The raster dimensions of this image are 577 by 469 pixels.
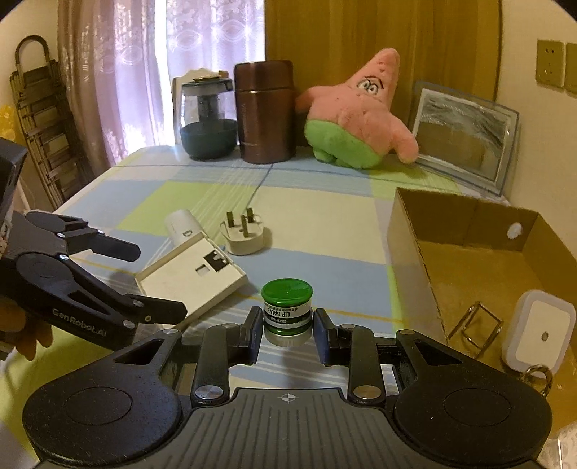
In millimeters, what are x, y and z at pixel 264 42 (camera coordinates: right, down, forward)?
(-45, -424, 430)

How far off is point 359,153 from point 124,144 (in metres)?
1.755

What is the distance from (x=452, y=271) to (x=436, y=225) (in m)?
0.057

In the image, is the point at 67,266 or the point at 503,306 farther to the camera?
the point at 503,306

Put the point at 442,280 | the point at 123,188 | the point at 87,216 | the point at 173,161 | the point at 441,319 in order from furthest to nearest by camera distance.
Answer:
1. the point at 173,161
2. the point at 123,188
3. the point at 87,216
4. the point at 442,280
5. the point at 441,319

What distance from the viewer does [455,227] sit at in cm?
26.8

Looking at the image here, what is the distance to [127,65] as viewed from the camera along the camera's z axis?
1.159 meters

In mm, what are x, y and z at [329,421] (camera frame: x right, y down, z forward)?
(9, 36, 48)

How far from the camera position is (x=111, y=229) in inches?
12.79

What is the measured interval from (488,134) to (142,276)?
1.920 ft

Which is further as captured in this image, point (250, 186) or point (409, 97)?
point (409, 97)

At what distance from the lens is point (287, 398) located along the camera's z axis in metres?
0.056

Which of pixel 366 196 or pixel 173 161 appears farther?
pixel 173 161

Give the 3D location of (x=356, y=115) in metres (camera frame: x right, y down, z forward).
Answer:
(0.112, -0.214, 0.383)

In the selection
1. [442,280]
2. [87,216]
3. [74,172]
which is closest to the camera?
[442,280]

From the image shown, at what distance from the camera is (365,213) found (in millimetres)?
345

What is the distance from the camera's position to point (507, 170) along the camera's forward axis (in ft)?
1.161

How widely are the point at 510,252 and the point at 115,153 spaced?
212.8 cm

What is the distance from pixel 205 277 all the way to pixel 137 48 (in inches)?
67.40

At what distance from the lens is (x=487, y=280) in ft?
0.768

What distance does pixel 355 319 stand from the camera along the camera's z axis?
0.214m

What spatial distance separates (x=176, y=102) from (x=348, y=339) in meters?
1.456

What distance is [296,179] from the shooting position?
0.430 m
